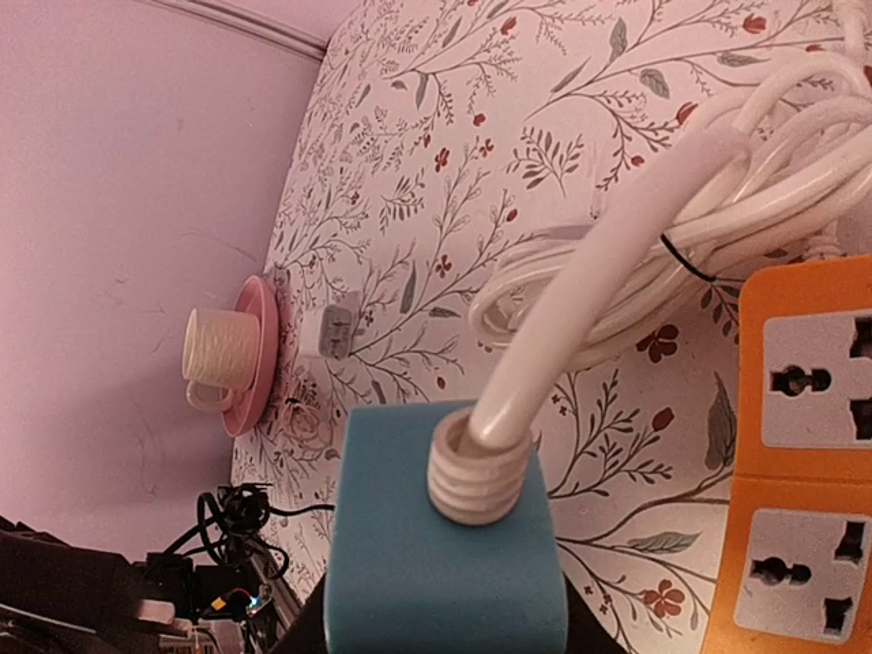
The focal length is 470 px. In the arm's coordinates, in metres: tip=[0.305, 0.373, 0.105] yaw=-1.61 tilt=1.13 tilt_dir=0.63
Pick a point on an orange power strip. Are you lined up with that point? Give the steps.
Orange power strip: pixel (792, 593)
Where the gripper would land, going straight down: (649, 518)
Gap right in the image ≈ 0.059 m
Gap up in the image ≈ -0.021 m
Image right, in the arm's axes = (cos(yaw), sin(yaw)) = (cos(-1.61), sin(-1.61)) = (-0.039, -0.999)
Image up, in the arm's axes = (-sin(yaw), cos(yaw)) = (0.999, -0.039)
Move = gap right * image right + gap up * image up = 0.059 * (-0.039, -0.999) + (-0.021) * (0.999, -0.039) = (-0.023, -0.058) m
Target = tip + move = (0.305, 0.373) + (-0.023, -0.058) = (0.282, 0.315) m
Length of the move = sqrt((-0.023)^2 + (-0.058)^2) = 0.062 m
Lined up (within 0.02 m)? 0.062 >= 0.02, so no
